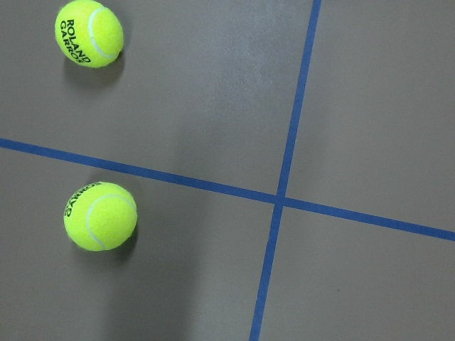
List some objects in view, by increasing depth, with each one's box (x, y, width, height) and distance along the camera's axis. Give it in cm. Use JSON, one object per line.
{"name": "yellow tennis ball", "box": [64, 182, 73, 69], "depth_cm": 30.2}
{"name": "yellow tennis ball", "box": [55, 0, 69, 67], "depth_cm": 32.6}

